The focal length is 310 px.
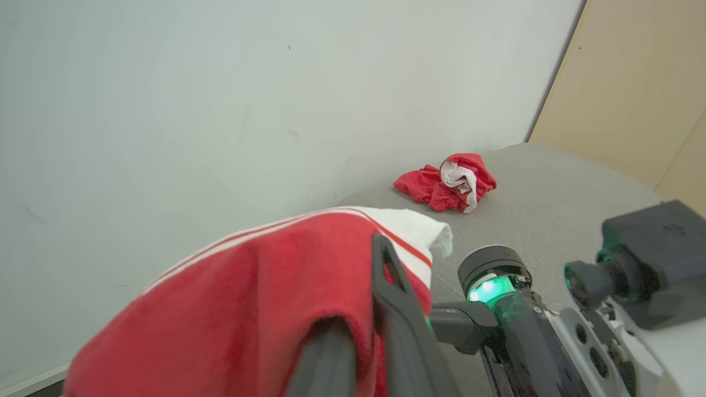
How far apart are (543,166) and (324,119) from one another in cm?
65.8

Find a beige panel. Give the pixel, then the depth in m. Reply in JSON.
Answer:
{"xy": [682, 78], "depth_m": 1.186}

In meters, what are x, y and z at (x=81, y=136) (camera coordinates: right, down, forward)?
(-0.381, -0.087, 0.440)

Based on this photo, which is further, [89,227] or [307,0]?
[307,0]

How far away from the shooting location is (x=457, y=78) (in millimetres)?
1000

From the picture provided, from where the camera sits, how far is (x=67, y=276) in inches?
19.43

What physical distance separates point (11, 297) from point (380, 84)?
2.637ft

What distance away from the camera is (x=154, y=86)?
47.8 centimetres

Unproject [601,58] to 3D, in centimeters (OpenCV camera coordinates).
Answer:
(109.2, -62.1, 135.4)

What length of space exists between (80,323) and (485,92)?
4.292 feet

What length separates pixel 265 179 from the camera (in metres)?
0.680

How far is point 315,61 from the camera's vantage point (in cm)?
64.5

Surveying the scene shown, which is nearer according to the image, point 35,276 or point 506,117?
point 35,276

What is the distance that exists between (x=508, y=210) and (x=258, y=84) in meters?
0.555

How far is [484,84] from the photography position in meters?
1.128

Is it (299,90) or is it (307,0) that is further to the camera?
(299,90)

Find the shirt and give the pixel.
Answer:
(232, 315)

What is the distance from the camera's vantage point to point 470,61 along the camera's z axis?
1007 millimetres

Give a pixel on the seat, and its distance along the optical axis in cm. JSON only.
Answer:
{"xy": [560, 201], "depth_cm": 71.1}

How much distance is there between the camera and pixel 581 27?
53.71 inches
